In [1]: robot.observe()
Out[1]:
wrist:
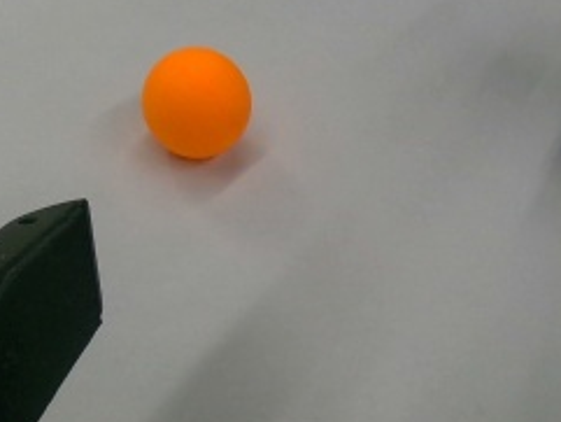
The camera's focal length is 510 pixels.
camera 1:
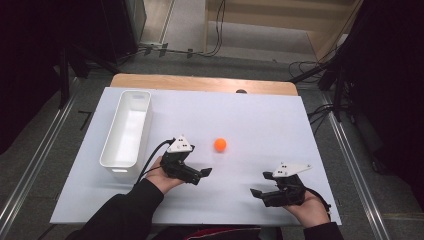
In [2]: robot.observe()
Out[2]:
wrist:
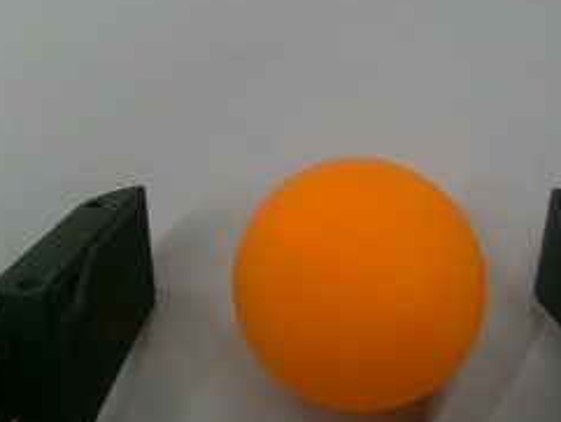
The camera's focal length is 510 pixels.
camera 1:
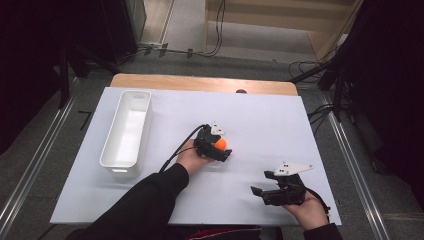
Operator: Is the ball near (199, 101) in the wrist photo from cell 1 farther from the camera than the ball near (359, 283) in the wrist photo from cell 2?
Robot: Yes.
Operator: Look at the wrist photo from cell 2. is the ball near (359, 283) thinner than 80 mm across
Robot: Yes.
